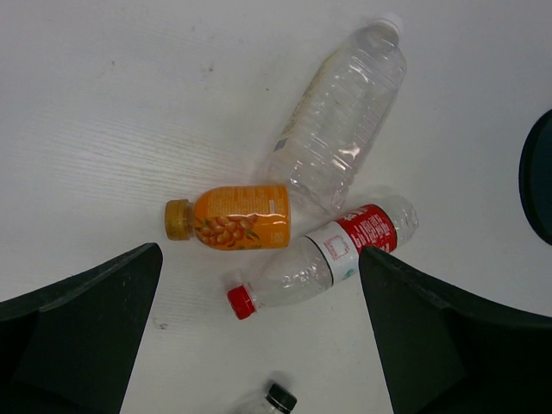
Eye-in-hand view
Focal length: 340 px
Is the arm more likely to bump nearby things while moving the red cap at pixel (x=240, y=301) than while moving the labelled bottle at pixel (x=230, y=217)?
no
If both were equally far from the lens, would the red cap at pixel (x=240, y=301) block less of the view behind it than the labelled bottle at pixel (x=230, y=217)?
yes
